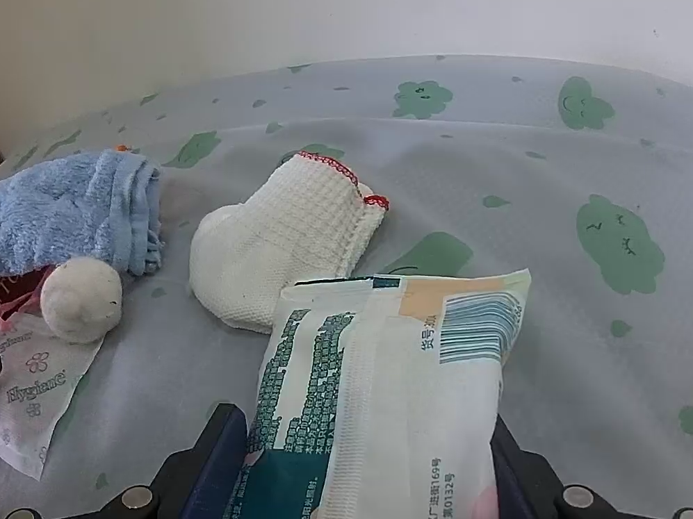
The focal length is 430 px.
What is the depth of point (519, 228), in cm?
18.6
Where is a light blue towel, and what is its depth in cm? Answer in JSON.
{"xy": [83, 204], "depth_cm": 18.1}
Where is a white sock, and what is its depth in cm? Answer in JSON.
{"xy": [307, 226], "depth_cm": 17.3}
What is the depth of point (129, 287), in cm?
20.9
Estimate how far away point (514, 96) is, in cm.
27.5
